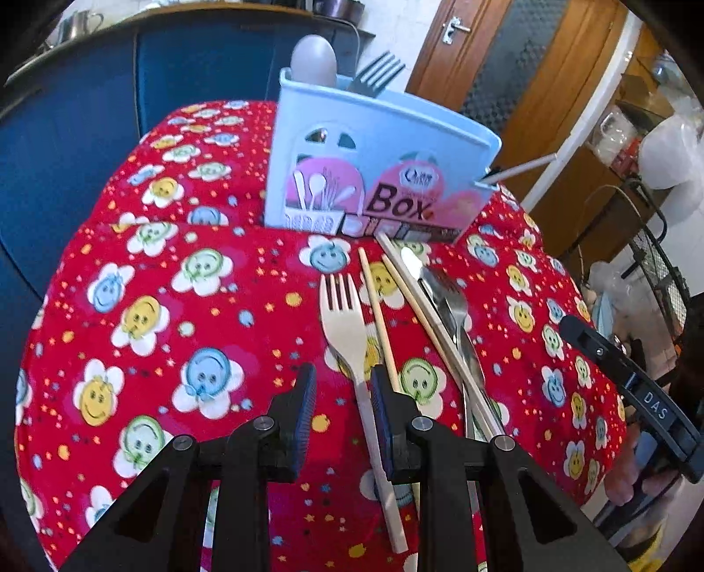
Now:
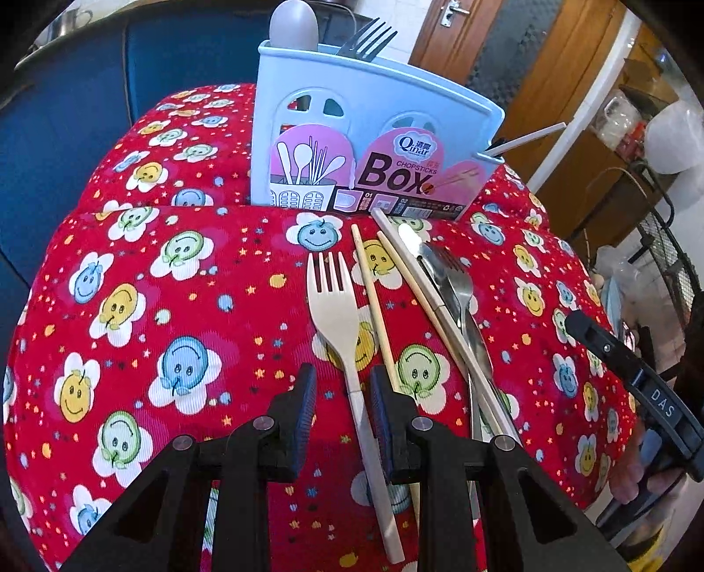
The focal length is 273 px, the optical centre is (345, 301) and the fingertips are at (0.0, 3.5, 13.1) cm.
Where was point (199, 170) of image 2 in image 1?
[213, 189]
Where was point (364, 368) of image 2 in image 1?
[371, 377]
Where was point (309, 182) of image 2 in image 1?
[321, 208]
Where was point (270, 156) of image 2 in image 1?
[287, 184]
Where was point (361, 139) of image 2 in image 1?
[370, 171]
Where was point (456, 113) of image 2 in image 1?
[456, 147]
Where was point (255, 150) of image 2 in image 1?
[273, 177]
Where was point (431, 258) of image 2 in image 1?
[431, 280]
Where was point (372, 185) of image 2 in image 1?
[378, 211]
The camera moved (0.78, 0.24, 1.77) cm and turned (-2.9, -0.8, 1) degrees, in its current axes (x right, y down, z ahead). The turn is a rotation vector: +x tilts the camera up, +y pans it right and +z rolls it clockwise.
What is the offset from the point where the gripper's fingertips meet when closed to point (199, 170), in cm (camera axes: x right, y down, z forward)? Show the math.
Match in image 1: (213, 189)
Lens distortion: too large to triangulate
Estimated depth ≈ 18.9 cm
Right of the camera ≈ -12.6 cm
Down from the camera ≈ -11.2 cm
From the fingertips = (right, down, depth) − fingertips = (-12.6, -11.2, 18.9) − (0.0, 3.5, 13.1) = (-12.6, -14.7, 5.8) cm
Is that point where the fingertips would close? no
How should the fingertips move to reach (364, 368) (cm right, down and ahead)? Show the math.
Match in image 1: (371, 377)
Lens distortion: small
Corrected for the turn = (371, 377) rotated by (2.9, 0.8, -1) degrees = (376, 362)
Parallax in x = 376 − 364 = 12 px
Pixels from centre = 376 − 345 = 31 px
Depth = (focal length × move right − pixels from centre × move ahead) / parallax = (273 × 0.78 − 31 × 1.77) / 12 = (212.94 − 54.87) / 12 = 158.07 / 12 = 13.2 cm
Right of the camera = (x − centre x) × depth / focal length = (364 − 345) × 13.2 / 273 = 0.9 cm
Down from the camera = (y − centre y) × depth / focal length = (368 − 301) × 13.2 / 273 = 3.2 cm
From the fingertips = (right, down, depth) − fingertips = (0.9, 3.2, 13.2) − (0.0, 3.5, 13.1) = (0.9, -0.3, 0.1) cm
Is that point where the fingertips would close? yes
